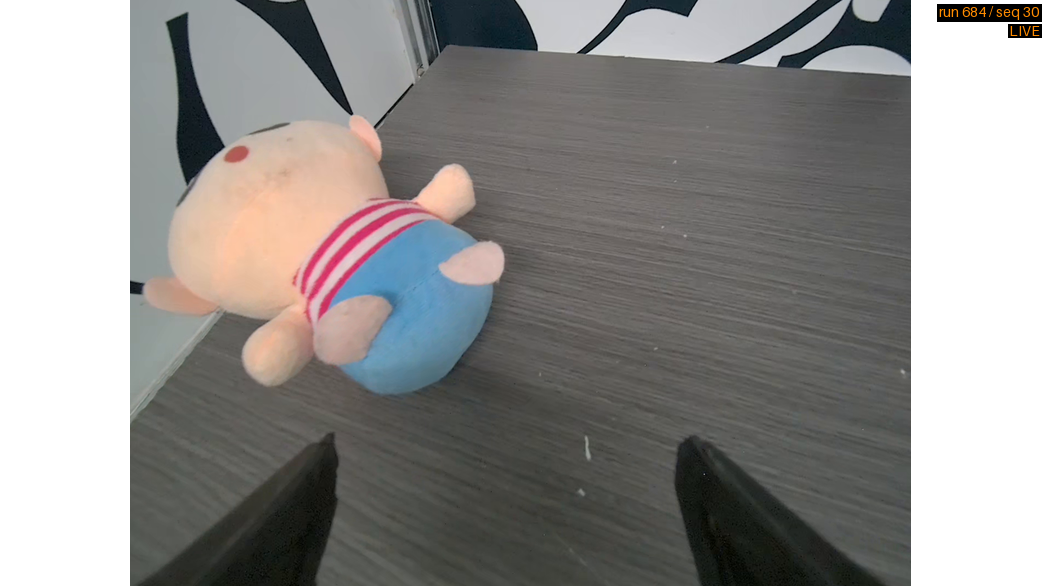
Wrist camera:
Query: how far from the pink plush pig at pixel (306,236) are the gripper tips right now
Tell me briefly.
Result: Roughly 13.0 centimetres.
